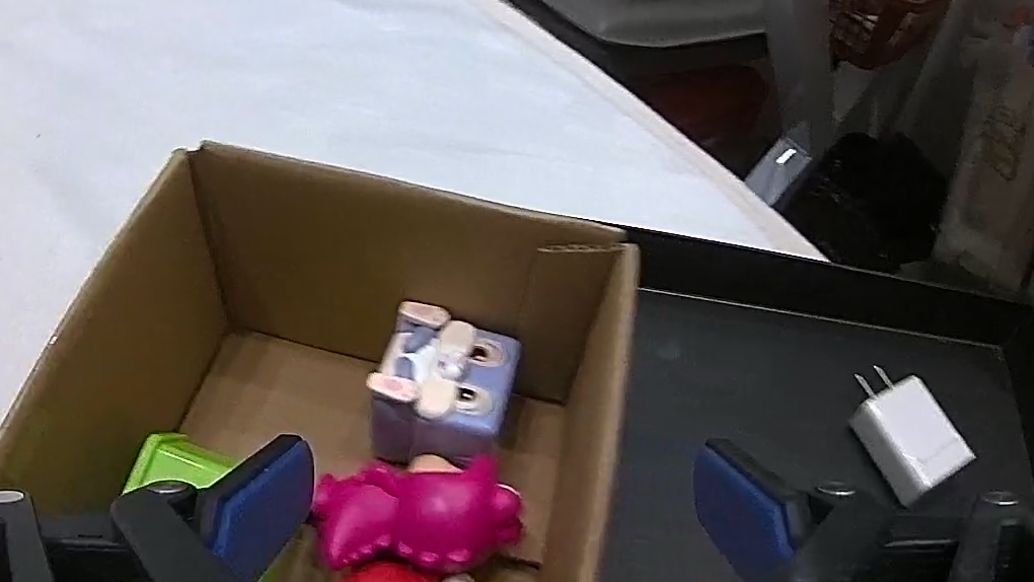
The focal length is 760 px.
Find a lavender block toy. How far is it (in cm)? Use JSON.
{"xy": [442, 382], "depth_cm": 24.4}
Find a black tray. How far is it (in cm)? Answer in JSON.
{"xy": [752, 346], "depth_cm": 32.4}
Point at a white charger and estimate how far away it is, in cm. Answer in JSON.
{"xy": [904, 428], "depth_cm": 27.6}
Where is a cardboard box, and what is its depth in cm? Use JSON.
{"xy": [234, 317], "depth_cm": 29.3}
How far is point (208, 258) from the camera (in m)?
0.265
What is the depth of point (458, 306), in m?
0.261
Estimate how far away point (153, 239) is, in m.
0.223
